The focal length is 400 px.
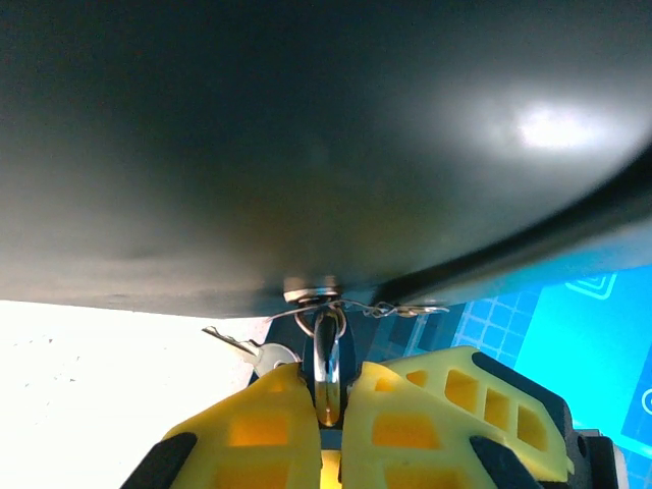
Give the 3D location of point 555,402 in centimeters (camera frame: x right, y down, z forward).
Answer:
(7.2, 5.0, 12.3)

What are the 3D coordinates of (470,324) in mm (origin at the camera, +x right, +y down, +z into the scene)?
(248, 138, 680)

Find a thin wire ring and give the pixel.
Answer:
(392, 309)

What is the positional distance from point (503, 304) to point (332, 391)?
0.679 metres

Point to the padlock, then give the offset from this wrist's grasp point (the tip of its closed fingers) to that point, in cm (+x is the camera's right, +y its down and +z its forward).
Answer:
(327, 358), offset (-0.1, -1.2, -1.4)

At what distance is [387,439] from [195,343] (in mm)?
268

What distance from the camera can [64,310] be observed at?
14.6cm

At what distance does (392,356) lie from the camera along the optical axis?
2.250 feet

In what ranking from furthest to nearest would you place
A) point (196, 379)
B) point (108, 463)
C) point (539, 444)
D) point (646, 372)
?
point (646, 372), point (196, 379), point (108, 463), point (539, 444)

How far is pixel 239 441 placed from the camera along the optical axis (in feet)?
0.213

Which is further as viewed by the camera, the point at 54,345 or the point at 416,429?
the point at 54,345

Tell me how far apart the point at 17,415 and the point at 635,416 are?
826mm

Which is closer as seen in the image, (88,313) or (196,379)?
(88,313)

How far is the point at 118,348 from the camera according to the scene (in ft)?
0.640

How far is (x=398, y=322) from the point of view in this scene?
0.691 m

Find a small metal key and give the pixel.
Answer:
[254,350]

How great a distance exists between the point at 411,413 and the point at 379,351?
2.114ft

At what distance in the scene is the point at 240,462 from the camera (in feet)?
0.186

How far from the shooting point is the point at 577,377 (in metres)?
0.656

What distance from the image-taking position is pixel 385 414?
0.069 meters
